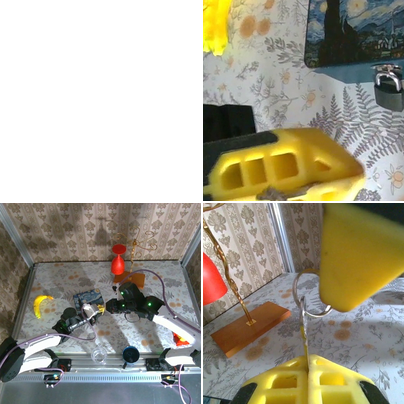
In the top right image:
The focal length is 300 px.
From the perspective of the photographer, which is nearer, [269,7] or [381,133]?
[381,133]

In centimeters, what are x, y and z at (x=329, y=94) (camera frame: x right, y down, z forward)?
(3.4, -0.8, 39.3)

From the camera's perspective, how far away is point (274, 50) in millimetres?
473

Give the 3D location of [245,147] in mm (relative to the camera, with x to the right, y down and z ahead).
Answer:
(-24, 20, 127)

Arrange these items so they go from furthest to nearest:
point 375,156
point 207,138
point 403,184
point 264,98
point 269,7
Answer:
point 269,7
point 264,98
point 375,156
point 403,184
point 207,138

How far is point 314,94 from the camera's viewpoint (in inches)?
16.09

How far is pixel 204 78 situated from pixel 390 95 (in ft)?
1.26

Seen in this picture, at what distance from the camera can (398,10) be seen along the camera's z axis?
272mm

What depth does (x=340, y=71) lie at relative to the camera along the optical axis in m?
0.32

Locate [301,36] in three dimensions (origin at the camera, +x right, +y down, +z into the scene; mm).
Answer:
(-3, -91, 443)

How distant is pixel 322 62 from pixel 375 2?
7.7 centimetres

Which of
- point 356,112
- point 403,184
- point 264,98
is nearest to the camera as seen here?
point 403,184

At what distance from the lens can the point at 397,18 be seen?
10.70 inches

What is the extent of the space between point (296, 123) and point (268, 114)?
57 mm

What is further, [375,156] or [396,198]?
[375,156]

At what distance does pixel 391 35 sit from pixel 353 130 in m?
0.13

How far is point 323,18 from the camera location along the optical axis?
32.5cm

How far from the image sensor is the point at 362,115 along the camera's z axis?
1.175ft

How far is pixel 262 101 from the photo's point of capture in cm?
46.8

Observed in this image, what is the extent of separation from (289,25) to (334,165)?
14.55 inches

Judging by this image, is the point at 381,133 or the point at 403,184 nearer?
the point at 403,184

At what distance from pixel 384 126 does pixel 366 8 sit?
130 millimetres

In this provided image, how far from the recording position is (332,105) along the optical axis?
15.25 inches
